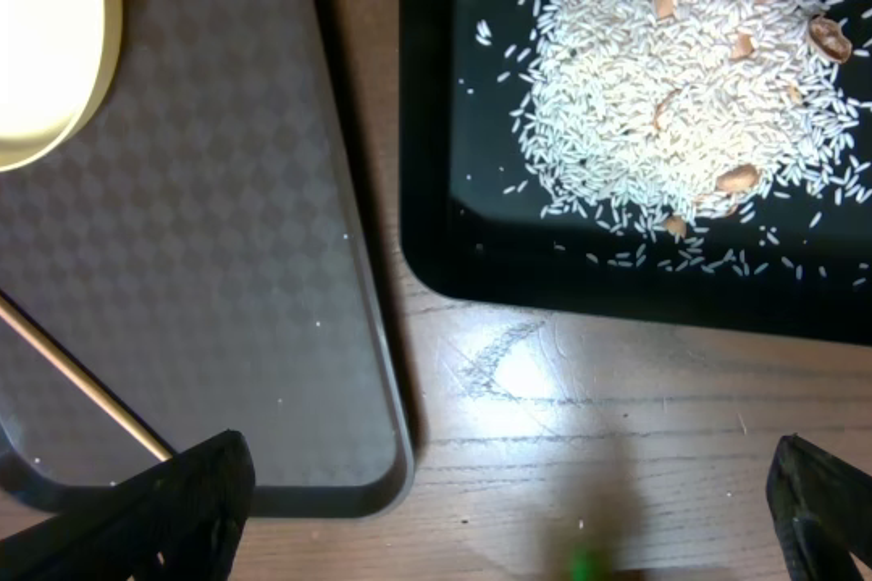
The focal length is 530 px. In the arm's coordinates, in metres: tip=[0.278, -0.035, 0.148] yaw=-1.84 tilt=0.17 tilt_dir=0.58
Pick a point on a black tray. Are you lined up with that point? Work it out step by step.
Black tray: at (478, 241)
Spot straight below the gripper: (550, 258)
Error right in the image ≈ -0.034 m
Error up in the image ≈ 0.006 m
Image right, in the arm's axes = (cos(yaw), sin(yaw)) = (cos(-1.84), sin(-1.84)) = (-0.266, -0.964)
Image up, in the arm's axes = (-sin(yaw), cos(yaw)) = (0.964, -0.266)
Move = error right × image right + error up × image up = -0.034 × (-0.266, -0.964) + 0.006 × (0.964, -0.266) = (0.015, 0.031) m
Target = tip + move = (0.278, -0.035) + (0.015, 0.031) = (0.293, -0.004) m
Length of the move = √(0.015² + 0.031²) = 0.034 m
Lined up (within 0.02 m)? 0.034 ≥ 0.02, so no
